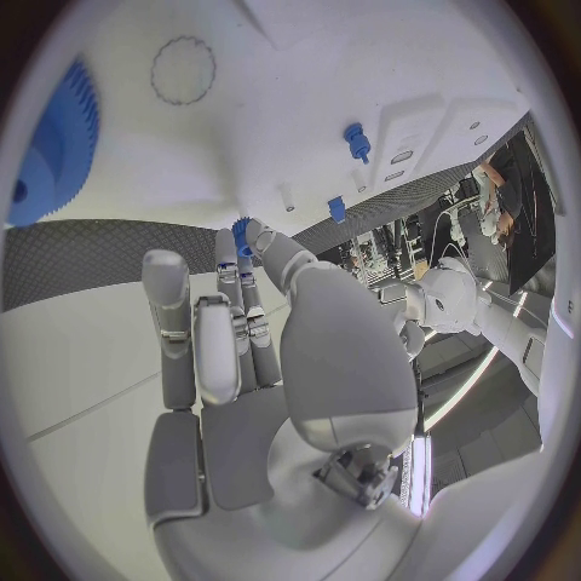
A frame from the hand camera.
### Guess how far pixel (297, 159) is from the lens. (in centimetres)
The depth is 10.2 centimetres.

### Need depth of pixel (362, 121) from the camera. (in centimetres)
Its depth is about 7.6 centimetres.

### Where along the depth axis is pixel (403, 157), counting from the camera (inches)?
Maybe 4.6 inches.

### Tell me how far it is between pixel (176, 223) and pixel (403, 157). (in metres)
About 0.215 metres apart.

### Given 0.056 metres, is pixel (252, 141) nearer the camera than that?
No.

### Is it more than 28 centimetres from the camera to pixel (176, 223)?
No.

